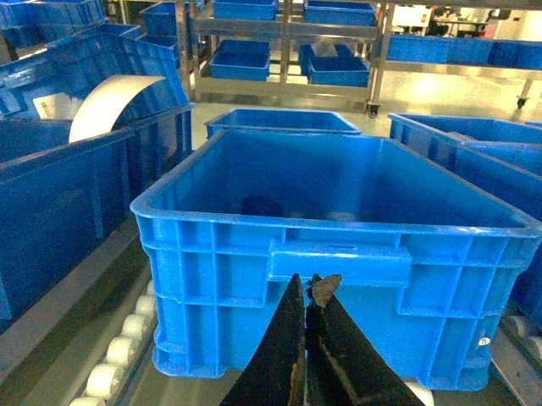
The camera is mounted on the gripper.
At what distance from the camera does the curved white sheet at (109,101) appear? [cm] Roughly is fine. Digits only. 57
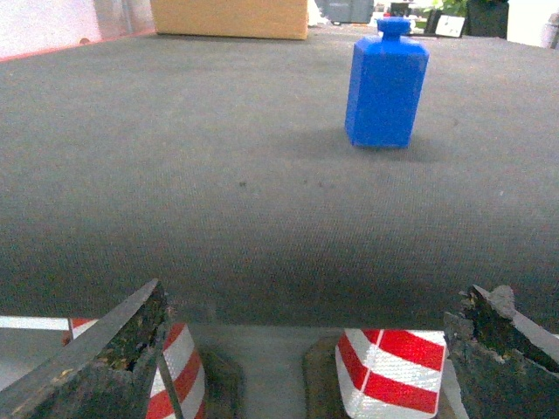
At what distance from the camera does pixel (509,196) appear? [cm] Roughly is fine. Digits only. 22
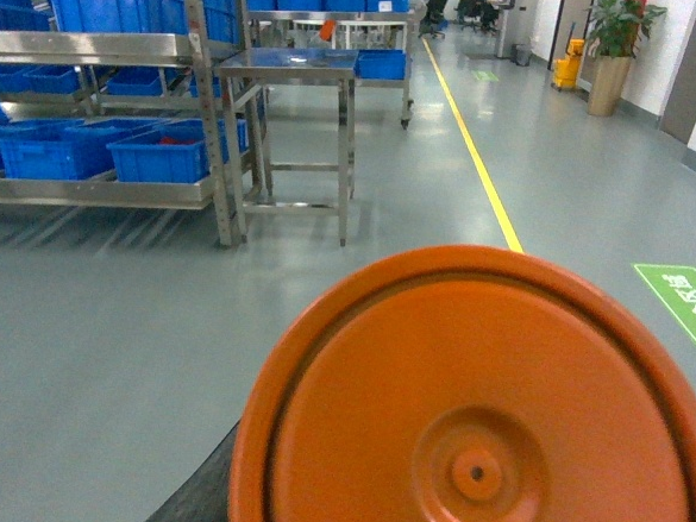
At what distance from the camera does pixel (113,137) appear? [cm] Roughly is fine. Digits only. 227
